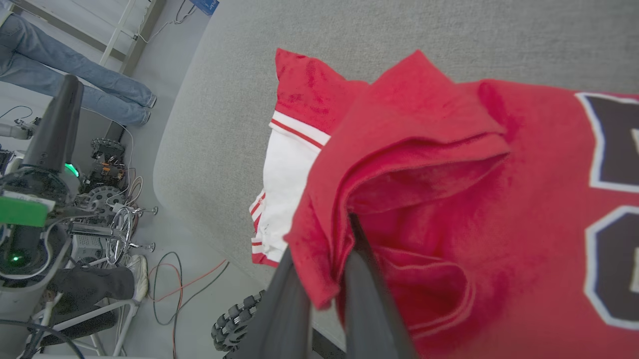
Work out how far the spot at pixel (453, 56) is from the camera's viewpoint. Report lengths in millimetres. 164
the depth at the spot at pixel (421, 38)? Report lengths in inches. 7
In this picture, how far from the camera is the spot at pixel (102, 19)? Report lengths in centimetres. 202
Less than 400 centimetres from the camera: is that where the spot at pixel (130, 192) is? Yes
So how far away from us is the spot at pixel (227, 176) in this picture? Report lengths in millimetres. 304
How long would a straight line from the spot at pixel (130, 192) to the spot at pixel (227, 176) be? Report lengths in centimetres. 174
